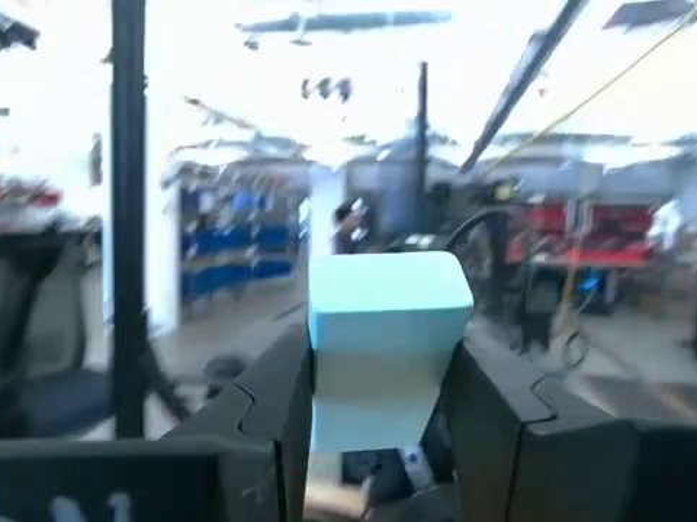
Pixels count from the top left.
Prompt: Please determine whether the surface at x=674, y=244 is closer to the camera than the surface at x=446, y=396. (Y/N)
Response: N

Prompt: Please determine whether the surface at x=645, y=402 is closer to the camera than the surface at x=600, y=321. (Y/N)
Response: Y

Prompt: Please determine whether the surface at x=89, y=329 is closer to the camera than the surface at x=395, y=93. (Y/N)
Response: Y

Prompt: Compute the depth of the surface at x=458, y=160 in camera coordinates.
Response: roughly 4.53 m

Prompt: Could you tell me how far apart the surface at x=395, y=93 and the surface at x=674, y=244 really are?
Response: roughly 3.04 m

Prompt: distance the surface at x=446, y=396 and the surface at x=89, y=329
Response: roughly 2.41 m

